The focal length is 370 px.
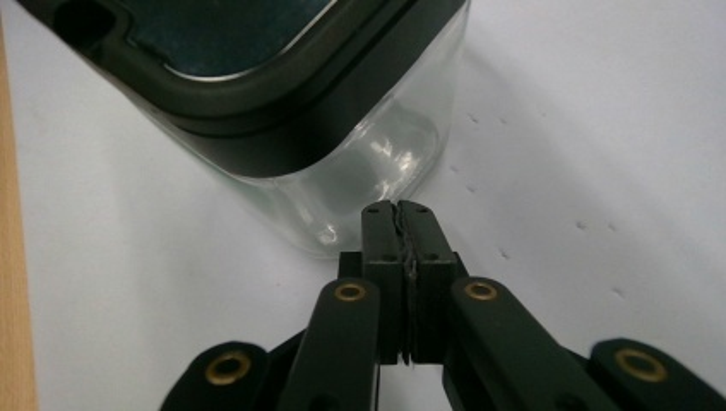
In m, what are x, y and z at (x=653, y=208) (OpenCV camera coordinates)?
(0.098, 0.001, 0.124)

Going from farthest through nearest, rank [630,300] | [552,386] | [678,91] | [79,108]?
[79,108], [678,91], [630,300], [552,386]

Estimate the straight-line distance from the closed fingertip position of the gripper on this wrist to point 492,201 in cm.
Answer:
4.3

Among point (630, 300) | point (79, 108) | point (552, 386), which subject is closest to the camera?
point (552, 386)

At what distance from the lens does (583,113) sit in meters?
0.14

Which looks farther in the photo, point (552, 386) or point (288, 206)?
point (288, 206)

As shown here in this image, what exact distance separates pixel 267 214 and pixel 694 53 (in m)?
0.18

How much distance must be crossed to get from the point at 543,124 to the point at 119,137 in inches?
6.94

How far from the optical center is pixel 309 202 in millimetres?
135

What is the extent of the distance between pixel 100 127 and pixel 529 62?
7.38 inches

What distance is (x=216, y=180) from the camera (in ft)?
0.49

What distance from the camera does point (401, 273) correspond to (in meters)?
0.07

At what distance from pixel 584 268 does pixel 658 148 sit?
0.178ft

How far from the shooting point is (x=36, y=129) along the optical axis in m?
0.17

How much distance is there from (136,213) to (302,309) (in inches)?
3.11

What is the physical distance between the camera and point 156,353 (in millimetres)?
126

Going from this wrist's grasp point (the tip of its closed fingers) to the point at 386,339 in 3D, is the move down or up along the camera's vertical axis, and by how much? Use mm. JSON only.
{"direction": "down", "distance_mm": 20}

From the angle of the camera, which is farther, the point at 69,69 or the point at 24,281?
the point at 69,69

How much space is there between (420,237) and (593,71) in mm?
119

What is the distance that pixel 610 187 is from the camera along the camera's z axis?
12.9cm

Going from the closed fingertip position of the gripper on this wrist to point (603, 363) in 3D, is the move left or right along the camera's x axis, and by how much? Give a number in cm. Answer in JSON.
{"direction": "right", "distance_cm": 2.6}

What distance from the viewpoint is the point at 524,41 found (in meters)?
0.16

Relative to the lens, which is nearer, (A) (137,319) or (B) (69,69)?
(A) (137,319)

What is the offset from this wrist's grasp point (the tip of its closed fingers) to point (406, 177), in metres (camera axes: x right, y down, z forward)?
(0.006, -0.016, 0.016)

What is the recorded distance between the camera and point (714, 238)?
0.389 ft

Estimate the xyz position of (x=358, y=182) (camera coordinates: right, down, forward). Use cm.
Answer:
(-0.1, -0.8, 13.1)

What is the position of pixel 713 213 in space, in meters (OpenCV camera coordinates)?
(0.115, 0.003, 0.121)
